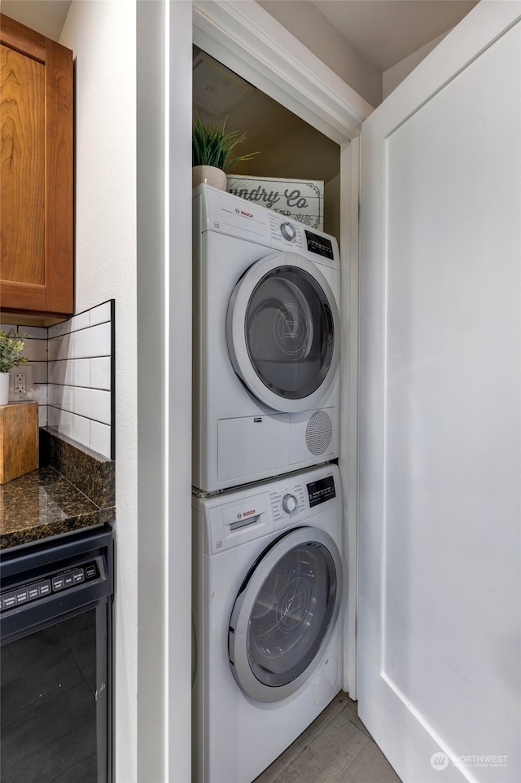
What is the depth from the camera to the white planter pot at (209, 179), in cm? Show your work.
Edge pixels: (192, 175), (226, 179)
Actual size parallel to the image plane: about 10.3 cm
Size in pixels = sqrt((226 - 192)^2 + (179 - 175)^2) = 34 px
Focal length: about 360 px
Depth = focal length * actual size / size in pixels = 360 * 10.3 / 34 = 109.1 cm
